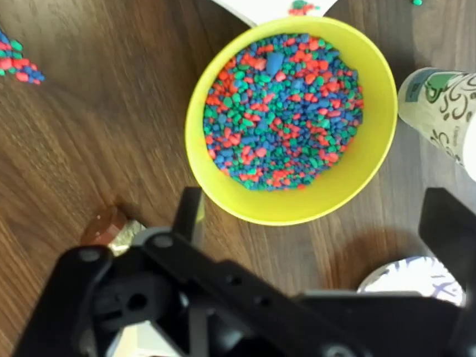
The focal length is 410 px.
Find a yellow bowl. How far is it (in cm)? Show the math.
Position in the image: (278, 208)
Edges: (185, 121), (395, 121)
Span in the image = 395 - 185 = 210 px
Actual span: about 17.5 cm
Distance = focal length * actual span / span in the image = 410 * 17.5 / 210 = 34.2 cm
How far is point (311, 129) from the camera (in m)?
0.357
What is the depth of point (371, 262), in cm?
49.3
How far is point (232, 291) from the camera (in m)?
0.087
